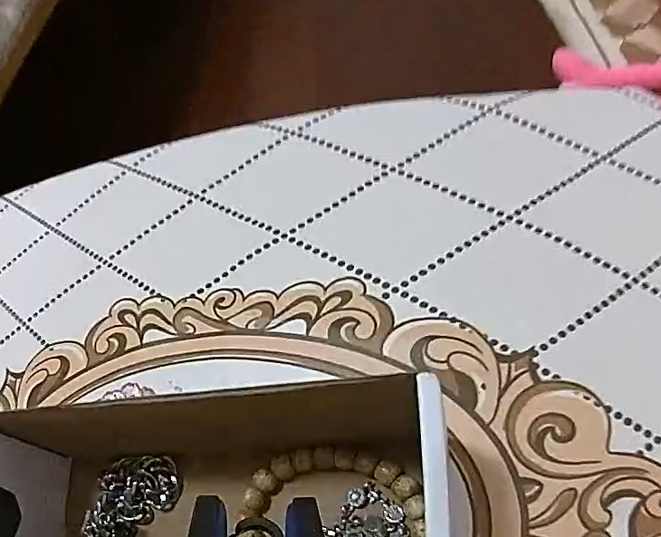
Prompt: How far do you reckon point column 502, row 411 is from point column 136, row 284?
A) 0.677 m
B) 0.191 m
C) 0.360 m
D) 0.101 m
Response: B) 0.191 m

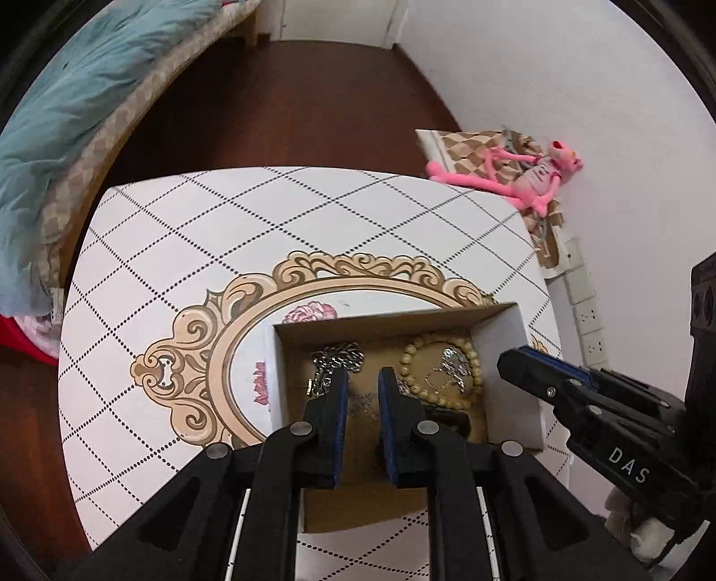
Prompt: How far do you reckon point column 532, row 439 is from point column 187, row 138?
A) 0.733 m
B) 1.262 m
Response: B) 1.262 m

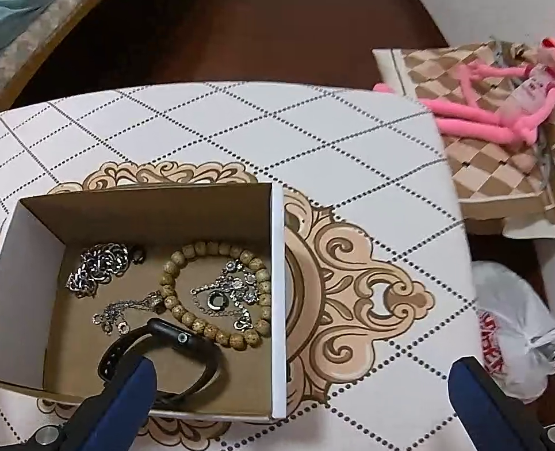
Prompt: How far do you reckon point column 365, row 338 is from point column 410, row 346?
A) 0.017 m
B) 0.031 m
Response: B) 0.031 m

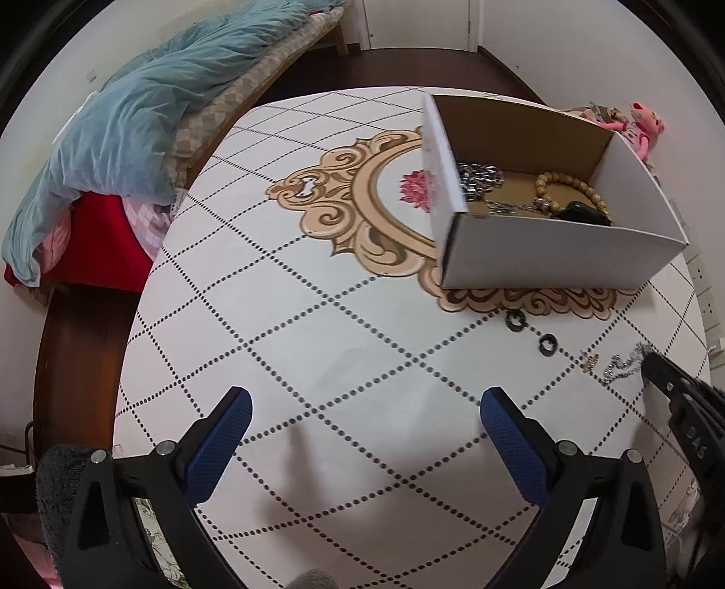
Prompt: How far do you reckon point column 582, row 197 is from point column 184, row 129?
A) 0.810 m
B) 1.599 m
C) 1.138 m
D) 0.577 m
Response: D) 0.577 m

